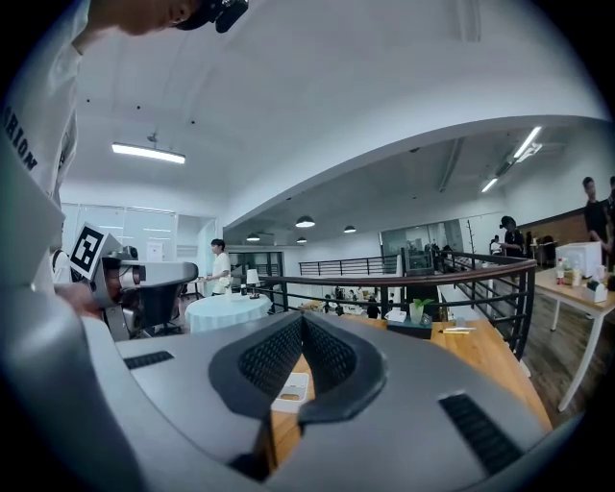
Judge whether the point at (187, 174) lies more than 600 cm away from the camera. Answer yes or no.
no
Judge whether the point at (424, 211) lies more than 290 cm away from the camera. Answer yes or no.
yes
Judge whether the point at (261, 223) lies more than 400 cm away from the camera. Answer yes or no.
yes
Judge whether the point at (307, 217) lies more than 200 cm away from the camera. Answer yes or no.
yes
Judge whether the point at (262, 303) lies more than 100 cm away from the camera. Answer yes or no.
yes
Judge whether the point at (359, 254) lies more than 1500 cm away from the camera. Answer yes or no.
no
